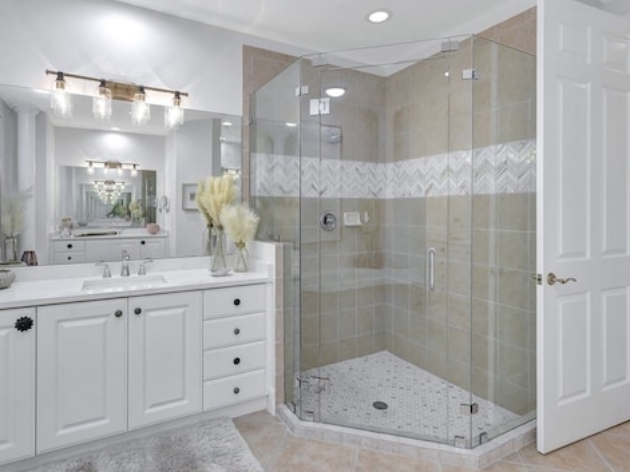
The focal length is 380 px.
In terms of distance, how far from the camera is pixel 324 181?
263 cm

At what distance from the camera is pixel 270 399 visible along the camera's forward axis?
2415 mm

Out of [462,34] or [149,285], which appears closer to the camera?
[149,285]

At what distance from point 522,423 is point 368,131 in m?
2.04

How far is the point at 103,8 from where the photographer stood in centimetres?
225

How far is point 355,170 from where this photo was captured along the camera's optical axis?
8.92 feet

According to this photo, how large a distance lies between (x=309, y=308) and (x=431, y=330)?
89 centimetres

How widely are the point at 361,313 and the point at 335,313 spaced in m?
0.23

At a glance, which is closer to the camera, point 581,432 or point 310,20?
point 581,432

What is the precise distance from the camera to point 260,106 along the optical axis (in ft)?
8.92

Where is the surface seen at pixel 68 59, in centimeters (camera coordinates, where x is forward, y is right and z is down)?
(218, -150, -107)

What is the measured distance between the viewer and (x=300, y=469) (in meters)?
1.89

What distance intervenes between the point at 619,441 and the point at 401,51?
260 centimetres

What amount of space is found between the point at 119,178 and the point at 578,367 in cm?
291

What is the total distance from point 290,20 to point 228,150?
1012 millimetres

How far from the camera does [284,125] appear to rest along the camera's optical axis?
2582 millimetres

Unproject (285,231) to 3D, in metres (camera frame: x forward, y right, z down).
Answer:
(2.54, -0.20, -0.03)

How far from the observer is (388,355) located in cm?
289

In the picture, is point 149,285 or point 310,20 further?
point 310,20

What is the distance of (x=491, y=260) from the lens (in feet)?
7.69

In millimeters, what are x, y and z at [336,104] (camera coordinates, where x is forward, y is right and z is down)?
(2611, 148, -929)
